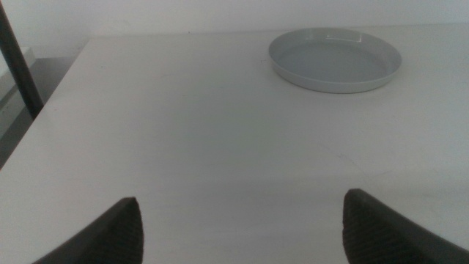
Is the gripper to the left of the dark post at column 16, row 59 in the image?
[A] Yes [B] No
Answer: B
What is the remaining forward travel for the fingers to reach the dark post at column 16, row 59?
[A] 499 millimetres [B] 274 millimetres [C] 151 millimetres
Answer: B
Seen from my wrist camera, is the dark post at column 16, row 59 above or below my line, and how far?
Answer: Up: 16 millimetres.
